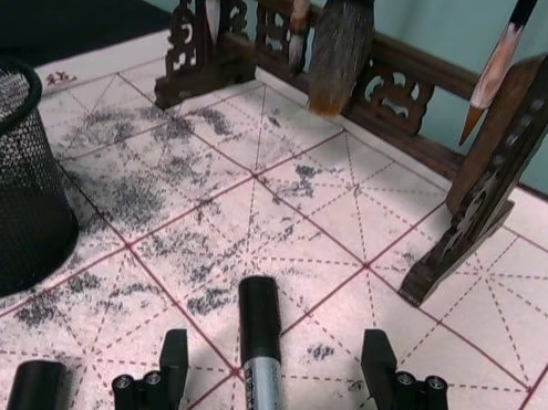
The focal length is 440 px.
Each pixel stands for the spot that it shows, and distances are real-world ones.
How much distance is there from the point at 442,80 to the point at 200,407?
0.197 m

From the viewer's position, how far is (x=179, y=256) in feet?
0.830

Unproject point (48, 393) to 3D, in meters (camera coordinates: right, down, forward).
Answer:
(-0.094, 0.079, 0.176)

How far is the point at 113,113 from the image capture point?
0.355 metres

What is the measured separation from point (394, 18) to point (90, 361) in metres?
0.325

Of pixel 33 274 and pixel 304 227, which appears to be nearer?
pixel 33 274

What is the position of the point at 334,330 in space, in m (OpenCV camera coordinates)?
(0.031, 0.065, 0.226)

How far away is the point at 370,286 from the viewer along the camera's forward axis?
0.814 ft

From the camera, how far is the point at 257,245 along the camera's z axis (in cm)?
26.3

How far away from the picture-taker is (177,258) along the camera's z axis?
0.827 ft

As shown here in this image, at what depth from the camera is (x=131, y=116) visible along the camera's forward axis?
1.159 ft

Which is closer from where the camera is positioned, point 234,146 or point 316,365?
point 316,365

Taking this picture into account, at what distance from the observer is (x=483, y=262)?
268mm

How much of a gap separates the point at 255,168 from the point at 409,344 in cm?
15.8

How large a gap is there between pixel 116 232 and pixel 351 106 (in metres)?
0.165

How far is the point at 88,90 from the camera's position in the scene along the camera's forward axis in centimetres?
37.8

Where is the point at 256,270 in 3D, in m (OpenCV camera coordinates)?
(-0.010, 0.037, 0.250)

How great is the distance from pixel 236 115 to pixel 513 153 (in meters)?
0.223

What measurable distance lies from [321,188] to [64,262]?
6.73 inches

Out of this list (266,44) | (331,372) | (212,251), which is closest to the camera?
(331,372)

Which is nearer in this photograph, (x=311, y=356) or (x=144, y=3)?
(x=311, y=356)

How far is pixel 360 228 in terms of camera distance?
281 mm

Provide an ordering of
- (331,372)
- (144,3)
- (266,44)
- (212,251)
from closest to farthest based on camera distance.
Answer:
(331,372) → (212,251) → (266,44) → (144,3)
